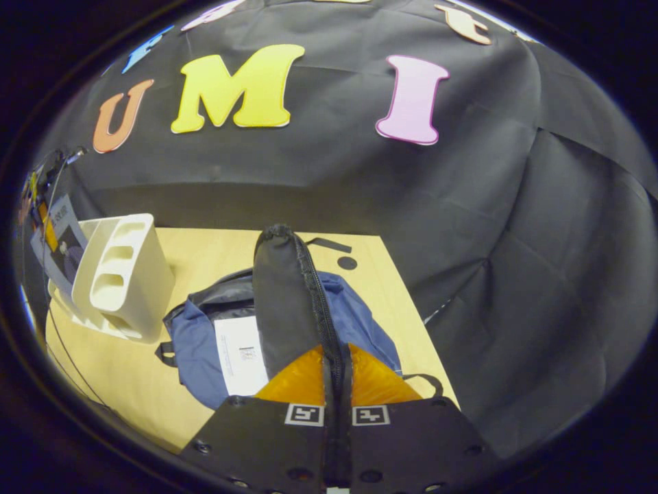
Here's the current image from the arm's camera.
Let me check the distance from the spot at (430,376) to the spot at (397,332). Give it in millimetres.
139 millimetres.
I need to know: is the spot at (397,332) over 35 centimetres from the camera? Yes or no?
Yes.
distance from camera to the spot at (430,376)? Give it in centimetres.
34.7 centimetres.
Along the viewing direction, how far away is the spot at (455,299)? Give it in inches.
33.2 inches.
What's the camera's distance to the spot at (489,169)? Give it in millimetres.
538 millimetres.
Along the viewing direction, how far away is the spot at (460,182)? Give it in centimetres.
57.6 centimetres.
